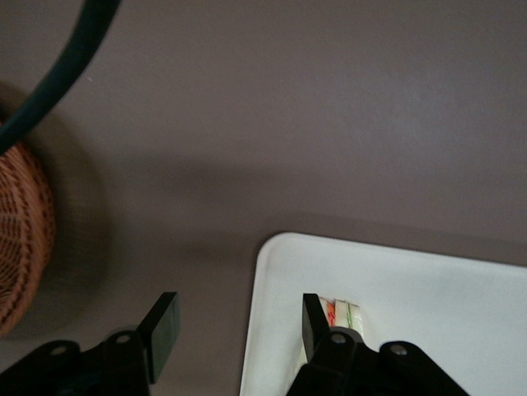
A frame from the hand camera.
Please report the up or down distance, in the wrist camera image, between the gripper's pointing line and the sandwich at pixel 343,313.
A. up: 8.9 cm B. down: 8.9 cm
B
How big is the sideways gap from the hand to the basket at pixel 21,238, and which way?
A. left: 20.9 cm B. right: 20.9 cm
A
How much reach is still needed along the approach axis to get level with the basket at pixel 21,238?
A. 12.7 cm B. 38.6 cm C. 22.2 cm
A
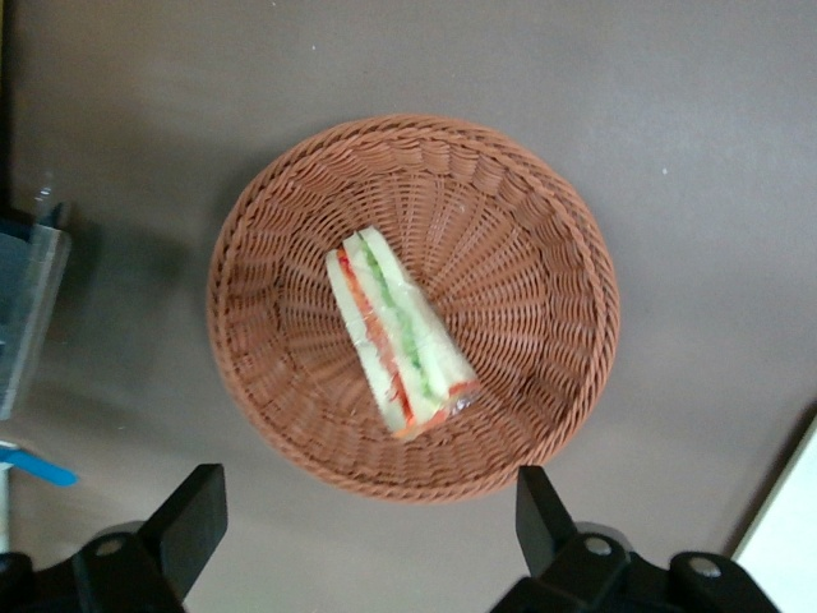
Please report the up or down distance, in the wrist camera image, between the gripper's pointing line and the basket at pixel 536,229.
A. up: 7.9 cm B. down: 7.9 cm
A
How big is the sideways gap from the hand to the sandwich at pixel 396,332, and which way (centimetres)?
Right: 0.3 cm.
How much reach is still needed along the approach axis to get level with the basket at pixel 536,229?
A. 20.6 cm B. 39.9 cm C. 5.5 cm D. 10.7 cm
A
